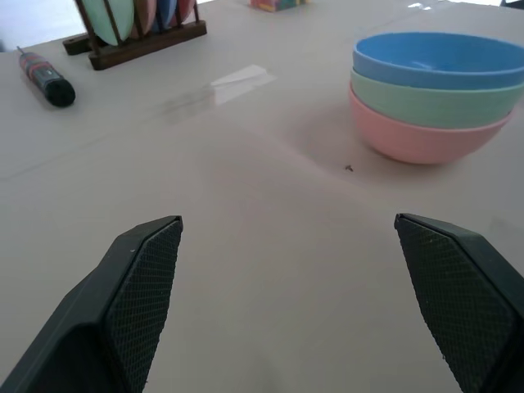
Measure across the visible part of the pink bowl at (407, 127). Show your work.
True span ≈ 10.0 cm
Opposite edges: (354, 117), (486, 142)
Span in pixels = sqrt((486 - 354)^2 + (142 - 117)^2) = 134 px
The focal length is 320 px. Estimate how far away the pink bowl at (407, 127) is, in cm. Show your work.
Distance = focal length * true span / span in pixels = 320 * 10.0 / 134 = 23.9 cm
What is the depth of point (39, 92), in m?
0.45
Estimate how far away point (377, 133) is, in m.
0.26
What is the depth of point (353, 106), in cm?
27.3
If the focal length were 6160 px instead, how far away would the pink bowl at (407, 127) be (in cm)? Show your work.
Distance = focal length * true span / span in pixels = 6160 * 10.0 / 134 = 459.7 cm
